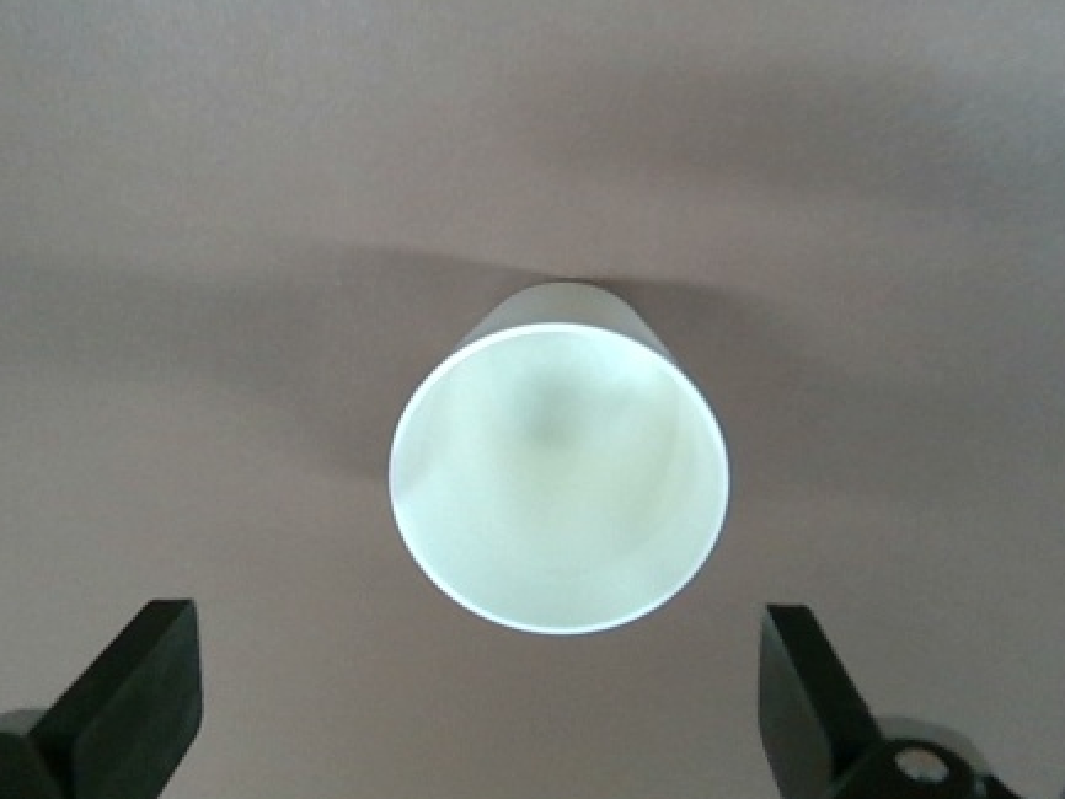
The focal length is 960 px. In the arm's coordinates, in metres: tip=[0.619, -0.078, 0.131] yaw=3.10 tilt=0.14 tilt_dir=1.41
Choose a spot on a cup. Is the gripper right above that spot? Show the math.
Cup: pixel (557, 456)
Going straight down, the gripper lands at: (512, 397)
Gap right in the image ≈ 0.014 m
Gap up in the image ≈ -0.019 m
Image right, in the arm's axes = (cos(yaw), sin(yaw)) = (cos(3.10), sin(3.10)) = (-0.999, 0.042)
Image up, in the arm's axes = (-sin(yaw), cos(yaw)) = (-0.042, -0.999)
Move = gap right · image right + gap up · image up = 0.014 · (-0.999, 0.042) + (-0.019) · (-0.042, -0.999) = (-0.013, 0.020) m
New position = tip + move = (0.619, -0.078) + (-0.013, 0.020) = (0.606, -0.058) m
Distance to move = √((-0.013)² + 0.020²) = 0.024 m
Lined up (within 0.02 m)? 0.024 ≥ 0.02, so no
